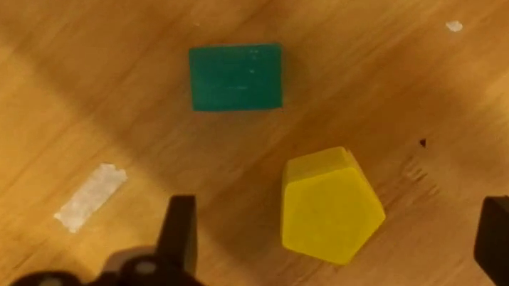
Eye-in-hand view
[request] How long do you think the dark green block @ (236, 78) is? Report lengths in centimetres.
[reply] 3.3 cm
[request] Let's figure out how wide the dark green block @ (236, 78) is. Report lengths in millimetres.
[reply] 23 mm
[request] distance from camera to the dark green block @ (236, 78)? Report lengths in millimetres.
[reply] 192 mm
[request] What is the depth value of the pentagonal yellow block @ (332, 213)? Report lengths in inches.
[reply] 7.7 in
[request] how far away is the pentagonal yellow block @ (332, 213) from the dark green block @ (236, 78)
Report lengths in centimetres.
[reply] 6.1 cm
